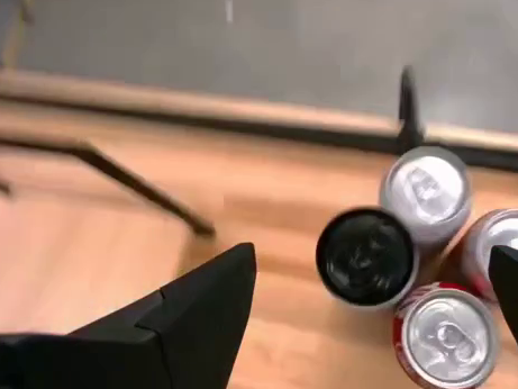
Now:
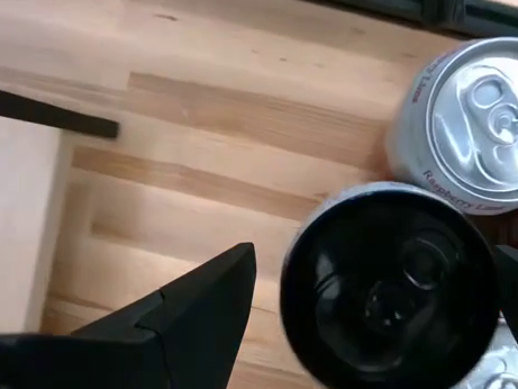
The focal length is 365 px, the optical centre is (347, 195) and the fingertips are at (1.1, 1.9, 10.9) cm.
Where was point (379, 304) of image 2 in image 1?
[359, 256]
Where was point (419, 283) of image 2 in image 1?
[379, 245]
